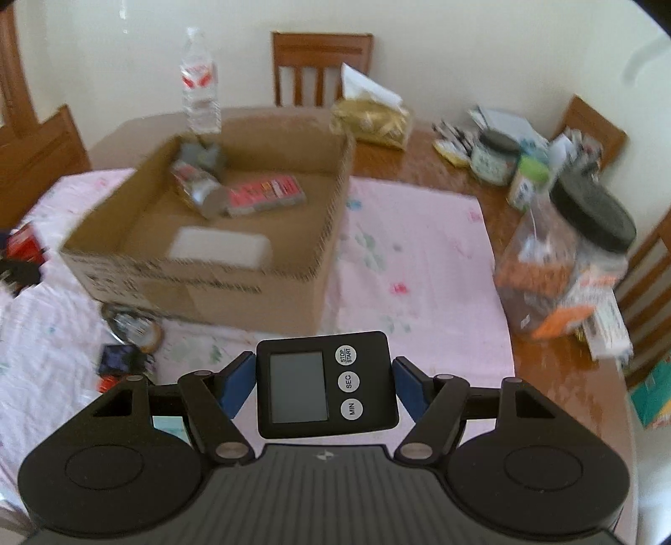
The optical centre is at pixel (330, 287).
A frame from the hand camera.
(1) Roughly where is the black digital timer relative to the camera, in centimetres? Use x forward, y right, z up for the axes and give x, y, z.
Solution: (13.0, 0.3, -4.2)
